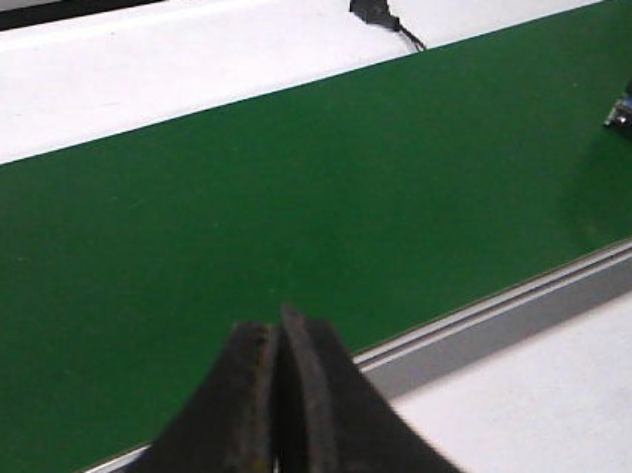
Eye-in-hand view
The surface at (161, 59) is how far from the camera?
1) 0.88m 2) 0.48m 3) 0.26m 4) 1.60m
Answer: 2
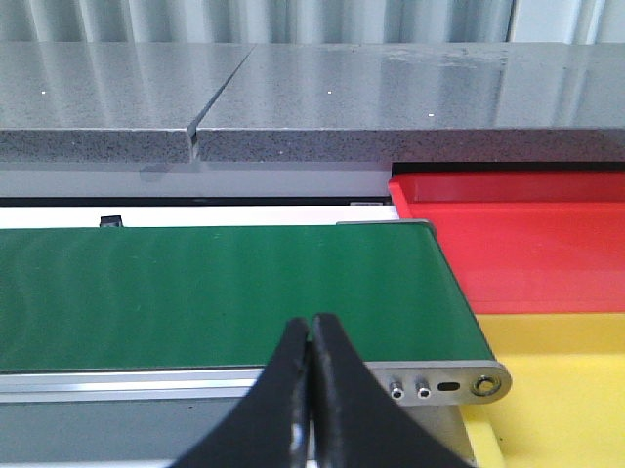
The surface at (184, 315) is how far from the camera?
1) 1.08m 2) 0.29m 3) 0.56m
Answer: 2
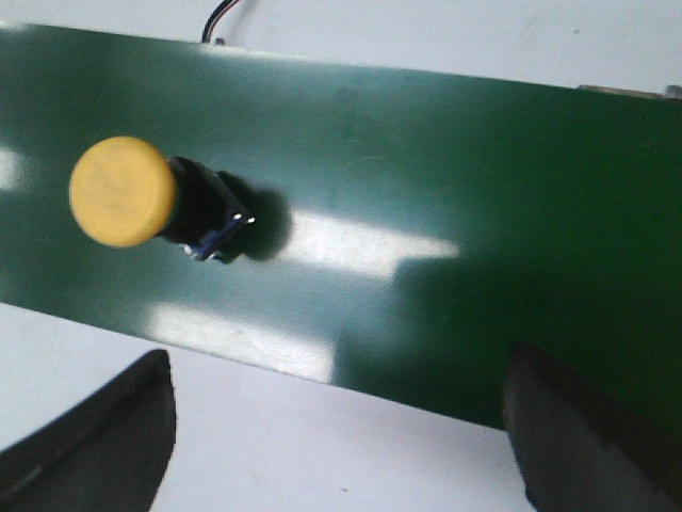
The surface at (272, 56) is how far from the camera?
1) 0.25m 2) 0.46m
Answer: 1
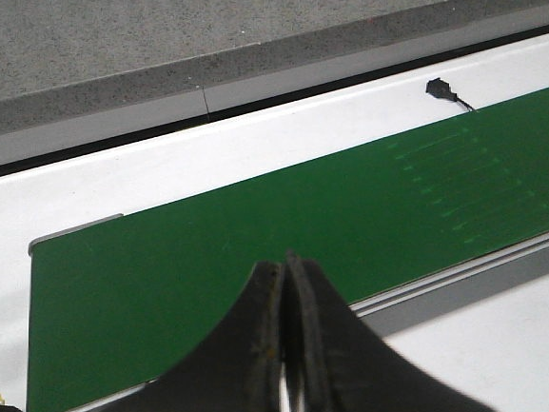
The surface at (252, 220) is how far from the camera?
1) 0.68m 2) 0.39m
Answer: 2
